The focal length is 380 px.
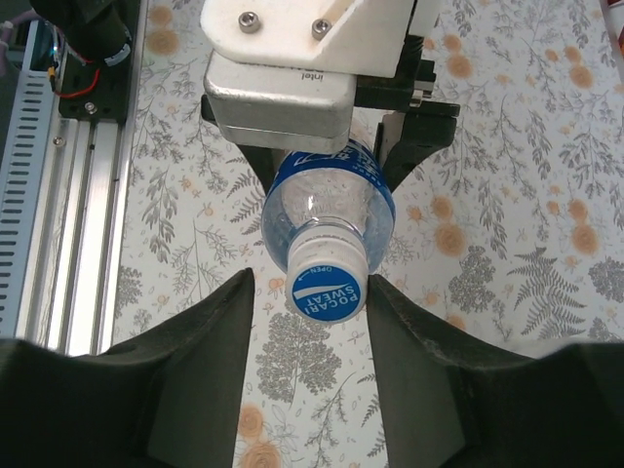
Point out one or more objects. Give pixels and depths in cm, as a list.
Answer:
- blue cap (329,285): 13.2 cm

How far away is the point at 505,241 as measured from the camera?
486mm

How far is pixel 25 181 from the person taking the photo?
410mm

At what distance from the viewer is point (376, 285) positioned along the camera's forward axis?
0.421 feet

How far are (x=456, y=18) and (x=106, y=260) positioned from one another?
1.920ft

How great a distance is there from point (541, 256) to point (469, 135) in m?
0.185

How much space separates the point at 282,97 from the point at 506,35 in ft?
2.052

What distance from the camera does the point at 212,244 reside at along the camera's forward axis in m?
0.424

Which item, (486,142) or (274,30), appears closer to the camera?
(274,30)

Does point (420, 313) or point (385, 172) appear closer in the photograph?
point (420, 313)

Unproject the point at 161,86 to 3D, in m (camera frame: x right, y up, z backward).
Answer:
(-0.186, 0.178, -0.465)

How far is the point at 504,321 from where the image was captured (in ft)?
1.500

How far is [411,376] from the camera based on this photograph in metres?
0.080

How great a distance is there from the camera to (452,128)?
0.158 m

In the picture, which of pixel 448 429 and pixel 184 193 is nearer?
pixel 448 429

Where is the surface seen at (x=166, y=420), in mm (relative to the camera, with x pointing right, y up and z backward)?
(-24, -31, -62)

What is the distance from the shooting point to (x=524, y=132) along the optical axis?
1.762 ft

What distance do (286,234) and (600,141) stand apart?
1.961 ft
